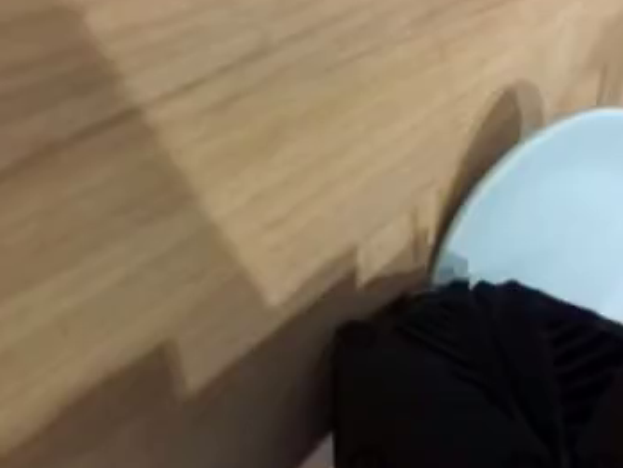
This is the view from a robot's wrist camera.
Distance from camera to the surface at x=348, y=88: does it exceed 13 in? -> no
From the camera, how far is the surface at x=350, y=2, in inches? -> Roughly 4.9 in.
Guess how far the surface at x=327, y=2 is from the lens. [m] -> About 0.117 m from the camera.
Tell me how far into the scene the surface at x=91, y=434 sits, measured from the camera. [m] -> About 0.099 m.
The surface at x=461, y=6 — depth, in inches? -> Maybe 6.4 in.
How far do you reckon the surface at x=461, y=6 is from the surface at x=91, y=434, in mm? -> I get 130 mm.
